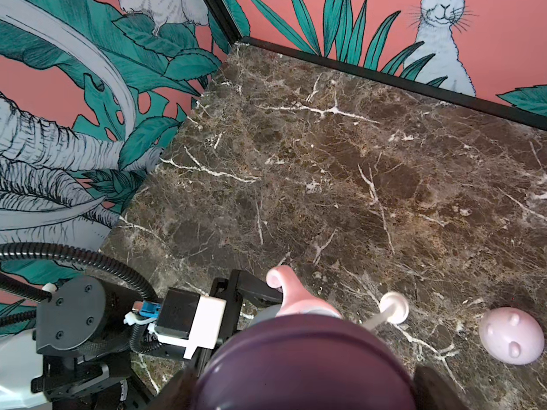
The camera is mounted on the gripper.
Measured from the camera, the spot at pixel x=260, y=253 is 56.6 centimeters away.
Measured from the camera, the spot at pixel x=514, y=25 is 39.6 centimeters away.
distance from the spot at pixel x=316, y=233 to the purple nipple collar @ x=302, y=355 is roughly 46.5 centimeters
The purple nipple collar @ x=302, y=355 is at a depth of 7.5 centimeters.
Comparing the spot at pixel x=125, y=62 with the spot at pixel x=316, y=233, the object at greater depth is the spot at pixel x=125, y=62.
